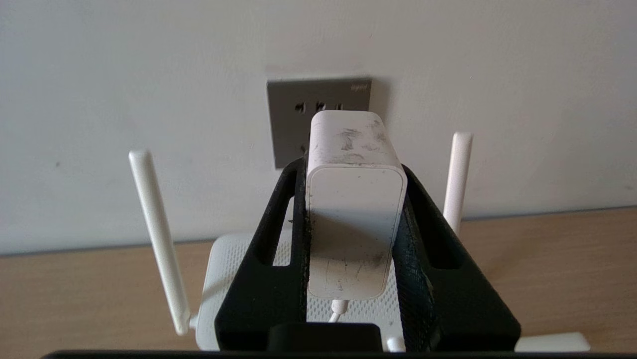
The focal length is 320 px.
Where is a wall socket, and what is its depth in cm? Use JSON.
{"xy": [295, 98], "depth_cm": 27.2}
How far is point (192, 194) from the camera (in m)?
0.327
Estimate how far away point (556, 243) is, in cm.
37.5
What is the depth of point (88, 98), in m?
0.259
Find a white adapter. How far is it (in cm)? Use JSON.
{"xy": [357, 178], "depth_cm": 9.1}
